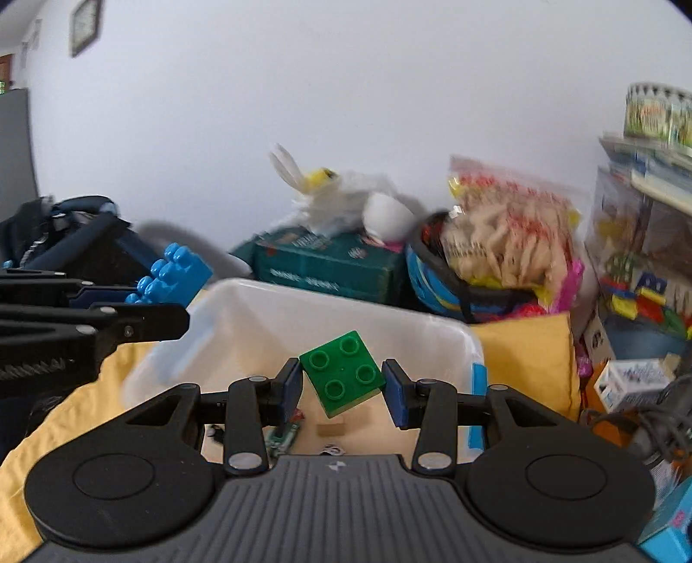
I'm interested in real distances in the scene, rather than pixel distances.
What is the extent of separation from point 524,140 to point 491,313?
0.33 m

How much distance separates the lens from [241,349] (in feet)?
1.22

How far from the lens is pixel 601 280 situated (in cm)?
37.1

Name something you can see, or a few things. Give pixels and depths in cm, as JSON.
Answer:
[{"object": "tilted green four-stud brick", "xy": [342, 372], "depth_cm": 13.5}, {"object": "dark green carton", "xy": [322, 264], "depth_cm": 55.0}]

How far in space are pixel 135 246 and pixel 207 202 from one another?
261 millimetres

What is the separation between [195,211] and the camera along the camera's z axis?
34.49 inches

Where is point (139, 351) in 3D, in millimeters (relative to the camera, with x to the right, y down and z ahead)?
(-302, 86, 400)

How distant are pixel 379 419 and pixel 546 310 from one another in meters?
0.29

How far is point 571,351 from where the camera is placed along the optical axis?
1.070 ft

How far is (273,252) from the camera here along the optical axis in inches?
22.91

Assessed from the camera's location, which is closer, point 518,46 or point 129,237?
point 518,46

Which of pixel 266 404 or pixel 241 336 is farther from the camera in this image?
pixel 241 336

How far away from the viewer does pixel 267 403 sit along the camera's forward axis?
0.316 ft

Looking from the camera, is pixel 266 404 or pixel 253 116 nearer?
pixel 266 404

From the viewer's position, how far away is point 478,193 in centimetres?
50.8

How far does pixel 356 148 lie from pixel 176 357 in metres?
0.53

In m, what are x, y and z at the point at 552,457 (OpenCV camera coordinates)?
(0.043, 0.034, 0.050)

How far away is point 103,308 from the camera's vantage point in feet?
0.33
